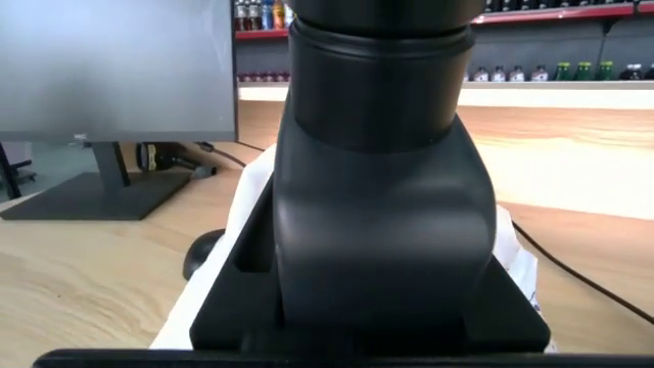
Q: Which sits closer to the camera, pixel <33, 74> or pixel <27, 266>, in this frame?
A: pixel <27, 266>
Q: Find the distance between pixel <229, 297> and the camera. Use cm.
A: 7.6
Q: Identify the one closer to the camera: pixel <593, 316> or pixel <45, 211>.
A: pixel <593, 316>
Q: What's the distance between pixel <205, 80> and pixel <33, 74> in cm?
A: 30.0
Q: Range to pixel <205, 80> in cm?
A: 49.9
